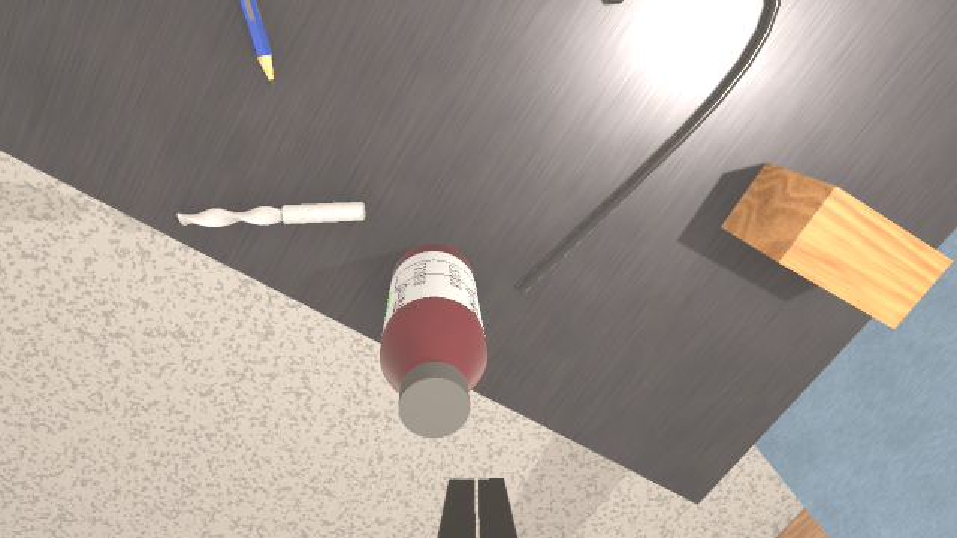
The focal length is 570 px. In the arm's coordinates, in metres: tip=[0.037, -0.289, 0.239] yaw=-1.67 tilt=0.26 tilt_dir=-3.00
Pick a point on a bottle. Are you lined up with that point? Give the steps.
Bottle: pixel (432, 339)
Spot straight below the gripper: (449, 242)
Error right in the image ≈ -0.011 m
Error up in the image ≈ -0.007 m
Image right, in the arm's axes = (cos(yaw), sin(yaw)) = (cos(-1.67), sin(-1.67)) = (-0.099, -0.995)
Image up, in the arm's axes = (-sin(yaw), cos(yaw)) = (0.995, -0.099)
Move = error right * image right + error up * image up = -0.011 * (-0.099, -0.995) + (-0.007) * (0.995, -0.099) = (-0.006, 0.012) m
New position = tip + move = (0.037, -0.289) + (-0.006, 0.012) = (0.031, -0.277) m
Distance to move = sqrt((-0.006)^2 + 0.012^2) = 0.013 m
Lined up (within 0.02 m)? 0.013 < 0.02, so yes
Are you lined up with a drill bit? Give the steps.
Drill bit: pixel (278, 215)
Spot straight below the gripper: (449, 242)
Error right in the image ≈ -0.100 m
Error up in the image ≈ 0.024 m
Image right, in the arm's axes = (cos(yaw), sin(yaw)) = (cos(-1.67), sin(-1.67)) = (-0.099, -0.995)
Image up, in the arm's axes = (-sin(yaw), cos(yaw)) = (0.995, -0.099)
Move = error right * image right + error up * image up = -0.100 * (-0.099, -0.995) + 0.024 * (0.995, -0.099) = (0.034, 0.097) m
New position = tip + move = (0.037, -0.289) + (0.034, 0.097) = (0.071, -0.192) m
Distance to move = sqrt(0.034^2 + 0.097^2) = 0.103 m
Lined up (within 0.02 m)? 0.103 >= 0.02, so no
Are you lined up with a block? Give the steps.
Block: pixel (836, 242)
Spot straight below the gripper: (449, 242)
Error right in the image ≈ 0.207 m
Error up in the image ≈ 0.015 m
Image right, in the arm's axes = (cos(yaw), sin(yaw)) = (cos(-1.67), sin(-1.67)) = (-0.099, -0.995)
Image up, in the arm's axes = (-sin(yaw), cos(yaw)) = (0.995, -0.099)
Move = error right * image right + error up * image up = 0.207 * (-0.099, -0.995) + 0.015 * (0.995, -0.099) = (-0.006, -0.207) m
New position = tip + move = (0.037, -0.289) + (-0.006, -0.207) = (0.031, -0.496) m
Distance to move = sqrt((-0.006)^2 + (-0.207)^2) = 0.207 m
Lined up (within 0.02 m)? 0.207 >= 0.02, so no
